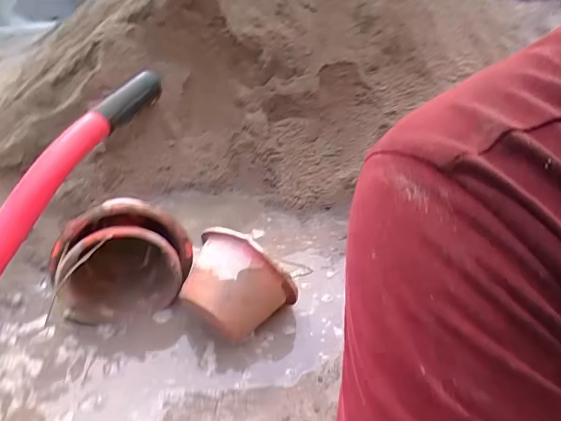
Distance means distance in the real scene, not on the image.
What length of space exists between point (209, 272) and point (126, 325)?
0.255m

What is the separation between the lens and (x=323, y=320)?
922 millimetres

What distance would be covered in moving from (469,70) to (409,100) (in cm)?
24.0

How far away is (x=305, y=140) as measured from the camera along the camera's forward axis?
1345mm

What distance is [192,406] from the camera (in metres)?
0.734

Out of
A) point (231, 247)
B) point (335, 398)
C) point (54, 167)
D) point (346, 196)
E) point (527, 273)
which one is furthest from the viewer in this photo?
point (346, 196)

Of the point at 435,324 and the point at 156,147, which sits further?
the point at 156,147

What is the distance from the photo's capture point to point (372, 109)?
4.209ft

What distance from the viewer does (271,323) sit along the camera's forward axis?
89.7cm

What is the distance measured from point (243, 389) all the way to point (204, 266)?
0.286m

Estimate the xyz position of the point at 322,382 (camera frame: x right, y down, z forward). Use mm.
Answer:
(84, 343, 784)

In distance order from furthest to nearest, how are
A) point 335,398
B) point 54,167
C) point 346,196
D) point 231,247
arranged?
point 346,196
point 231,247
point 335,398
point 54,167

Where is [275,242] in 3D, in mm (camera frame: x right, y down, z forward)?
(-15, 93, 1147)

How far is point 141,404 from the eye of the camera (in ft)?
2.495

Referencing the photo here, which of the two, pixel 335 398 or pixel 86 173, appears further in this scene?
pixel 86 173

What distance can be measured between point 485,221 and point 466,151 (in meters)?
0.026

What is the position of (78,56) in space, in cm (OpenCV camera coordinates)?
(-68.0, -52.0, 132.5)

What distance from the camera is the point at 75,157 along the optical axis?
1.394 ft

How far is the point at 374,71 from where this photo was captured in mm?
1293

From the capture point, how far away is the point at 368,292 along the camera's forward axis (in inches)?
5.96

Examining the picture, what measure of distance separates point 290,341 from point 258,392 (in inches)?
5.77

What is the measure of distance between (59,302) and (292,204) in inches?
27.37

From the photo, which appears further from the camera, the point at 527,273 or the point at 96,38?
the point at 96,38
